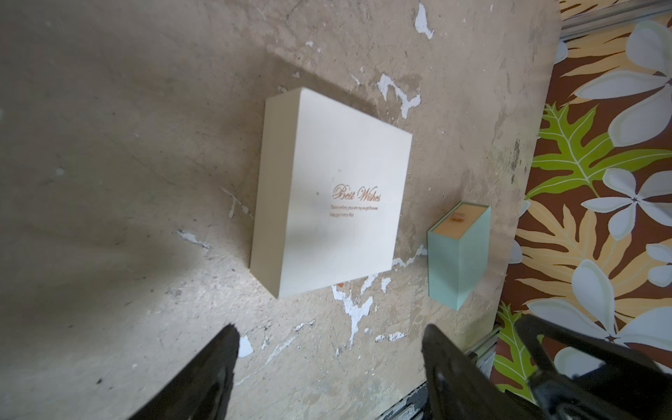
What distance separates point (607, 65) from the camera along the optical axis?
1.820ft

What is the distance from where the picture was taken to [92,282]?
95 millimetres

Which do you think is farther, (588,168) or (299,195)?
(588,168)

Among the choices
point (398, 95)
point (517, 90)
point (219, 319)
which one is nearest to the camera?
point (219, 319)

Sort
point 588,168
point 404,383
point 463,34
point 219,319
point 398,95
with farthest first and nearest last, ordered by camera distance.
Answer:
1. point 588,168
2. point 404,383
3. point 463,34
4. point 398,95
5. point 219,319

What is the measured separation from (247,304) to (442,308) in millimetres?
302

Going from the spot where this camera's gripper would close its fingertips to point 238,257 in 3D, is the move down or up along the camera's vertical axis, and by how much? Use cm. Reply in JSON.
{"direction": "up", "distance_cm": 2.4}

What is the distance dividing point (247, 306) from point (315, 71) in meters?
0.139

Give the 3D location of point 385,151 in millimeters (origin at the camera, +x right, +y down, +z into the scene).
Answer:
(32, -31, 143)

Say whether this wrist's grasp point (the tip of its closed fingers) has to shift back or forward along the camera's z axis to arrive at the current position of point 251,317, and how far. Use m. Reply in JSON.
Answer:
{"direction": "forward", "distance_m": 0.049}

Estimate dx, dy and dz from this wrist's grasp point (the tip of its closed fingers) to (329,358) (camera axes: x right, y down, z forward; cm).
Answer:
(-0.3, 6.9, 10.3)

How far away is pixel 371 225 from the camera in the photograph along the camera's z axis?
0.147 metres

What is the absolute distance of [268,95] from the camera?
128 mm

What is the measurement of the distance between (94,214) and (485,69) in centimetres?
40.2

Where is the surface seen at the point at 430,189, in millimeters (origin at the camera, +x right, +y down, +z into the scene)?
(109, -18, 262)

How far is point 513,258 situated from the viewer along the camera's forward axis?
24.80 inches

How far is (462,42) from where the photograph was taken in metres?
0.257

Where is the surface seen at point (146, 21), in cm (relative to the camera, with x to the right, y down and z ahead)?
(-7.3, -6.8, 9.3)

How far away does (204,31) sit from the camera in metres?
0.105

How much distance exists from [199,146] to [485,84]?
0.359 meters

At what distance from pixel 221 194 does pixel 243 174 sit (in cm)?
1.5

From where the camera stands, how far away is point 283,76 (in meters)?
0.132

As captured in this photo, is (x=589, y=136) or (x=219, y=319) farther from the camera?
(x=589, y=136)

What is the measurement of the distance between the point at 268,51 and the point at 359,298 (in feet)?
0.611

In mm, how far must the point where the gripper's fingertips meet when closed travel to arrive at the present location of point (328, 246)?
43

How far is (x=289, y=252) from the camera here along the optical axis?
0.111 meters

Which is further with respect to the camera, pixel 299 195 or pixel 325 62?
pixel 325 62
